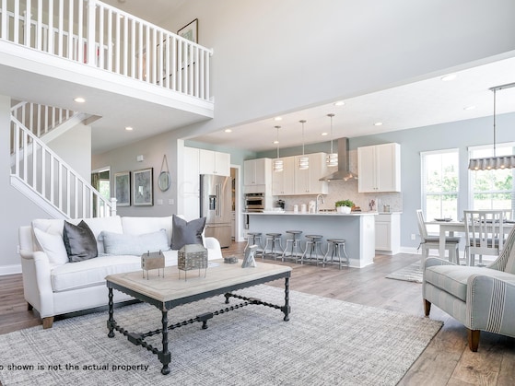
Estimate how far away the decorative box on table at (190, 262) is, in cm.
226.4
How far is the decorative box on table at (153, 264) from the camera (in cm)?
226.0
